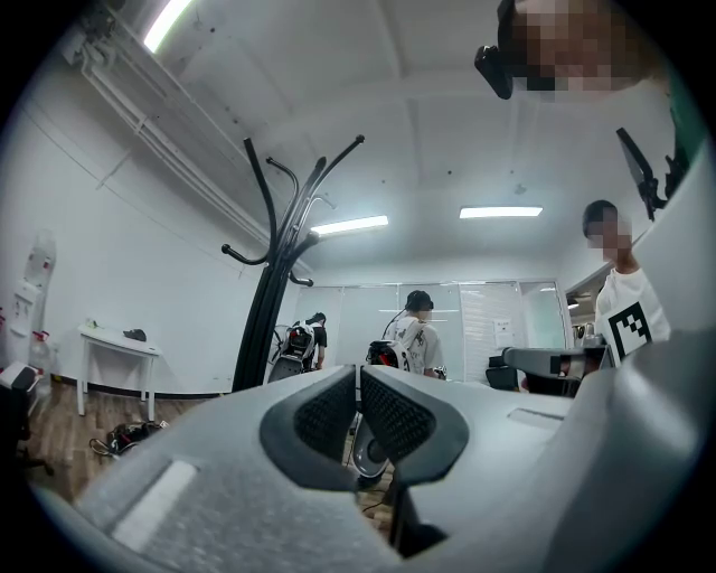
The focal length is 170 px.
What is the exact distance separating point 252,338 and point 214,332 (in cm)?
283.2

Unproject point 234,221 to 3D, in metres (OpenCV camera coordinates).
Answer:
(-1.907, -0.961, 2.172)

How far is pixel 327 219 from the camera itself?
11.602 feet

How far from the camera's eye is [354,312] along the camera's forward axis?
3195 mm

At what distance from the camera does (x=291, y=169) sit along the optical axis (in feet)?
8.207

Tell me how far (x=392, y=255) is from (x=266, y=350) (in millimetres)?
3389

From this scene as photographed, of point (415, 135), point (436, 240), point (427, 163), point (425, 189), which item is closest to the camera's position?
point (415, 135)

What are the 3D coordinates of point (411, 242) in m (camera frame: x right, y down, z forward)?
(1.130, -0.880, 3.465)

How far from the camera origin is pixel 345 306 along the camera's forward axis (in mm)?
3308

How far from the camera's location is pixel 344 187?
2801 mm

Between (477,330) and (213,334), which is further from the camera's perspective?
(477,330)

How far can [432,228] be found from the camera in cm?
323.4

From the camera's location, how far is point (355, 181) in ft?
8.761

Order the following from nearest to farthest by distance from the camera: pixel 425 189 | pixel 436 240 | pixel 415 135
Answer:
pixel 415 135
pixel 425 189
pixel 436 240

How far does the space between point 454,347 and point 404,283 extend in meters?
1.439

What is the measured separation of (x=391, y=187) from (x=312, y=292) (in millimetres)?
2669

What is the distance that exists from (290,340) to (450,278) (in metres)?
2.826

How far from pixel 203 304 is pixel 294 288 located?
2.011 metres

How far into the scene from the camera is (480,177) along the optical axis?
2143 mm

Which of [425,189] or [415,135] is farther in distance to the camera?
[425,189]

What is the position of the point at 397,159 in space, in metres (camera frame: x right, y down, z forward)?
(0.604, -1.902, 2.212)

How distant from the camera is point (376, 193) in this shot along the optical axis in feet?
9.336

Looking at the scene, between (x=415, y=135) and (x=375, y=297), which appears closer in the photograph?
(x=415, y=135)
